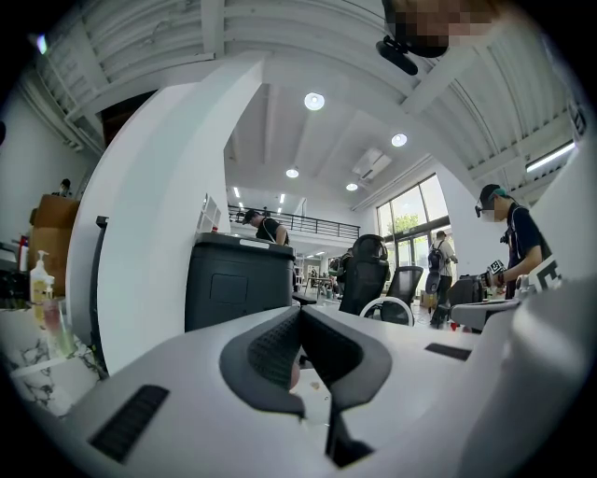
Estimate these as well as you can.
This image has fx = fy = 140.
(1) what is distance of point (316, 134) to the camera
a) 15.7 metres
b) 8.1 metres
c) 4.2 metres
d) 2.1 metres
Solution: c) 4.2 metres
(2) Out of point (357, 257) and point (246, 141), which one is the farther away?
a) point (246, 141)
b) point (357, 257)
Solution: a) point (246, 141)
(3) What is the distance between the camera and point (246, 126)?
a) 4.0 metres
b) 8.2 metres
Solution: a) 4.0 metres
